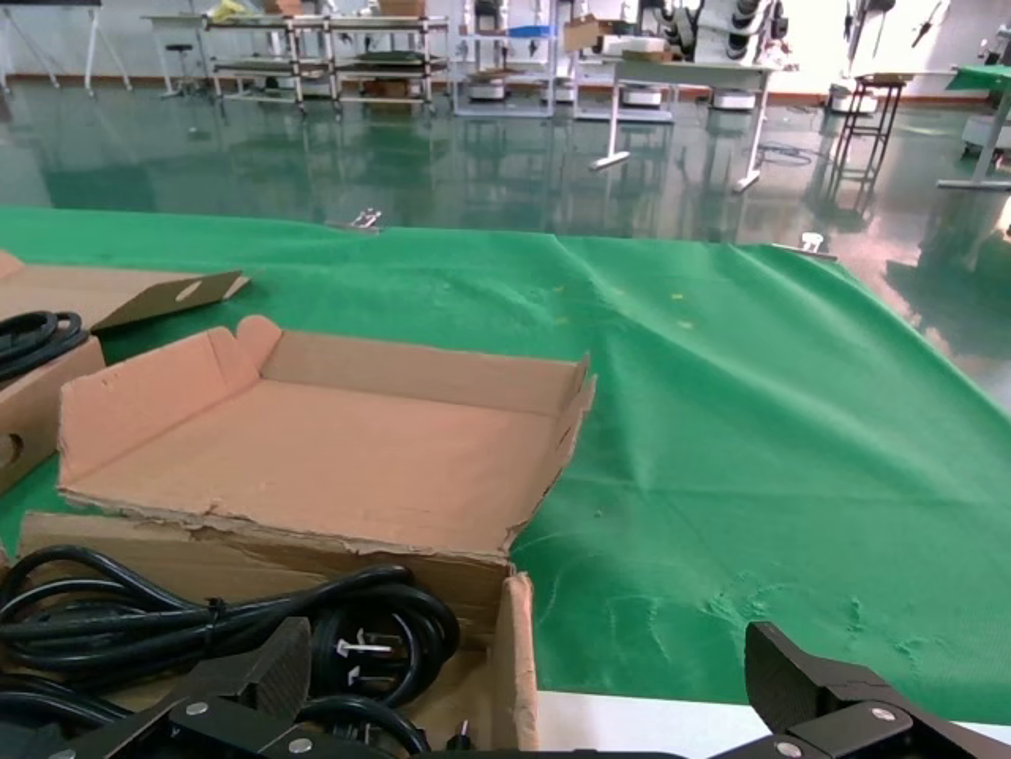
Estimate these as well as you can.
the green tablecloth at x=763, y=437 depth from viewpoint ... 40.5 centimetres
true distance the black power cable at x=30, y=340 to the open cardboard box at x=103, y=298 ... 19.2 centimetres
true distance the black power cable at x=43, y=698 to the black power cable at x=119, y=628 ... 3.1 centimetres
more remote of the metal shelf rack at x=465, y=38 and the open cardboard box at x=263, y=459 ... the metal shelf rack
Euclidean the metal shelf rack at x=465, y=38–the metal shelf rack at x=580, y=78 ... 85.6 centimetres
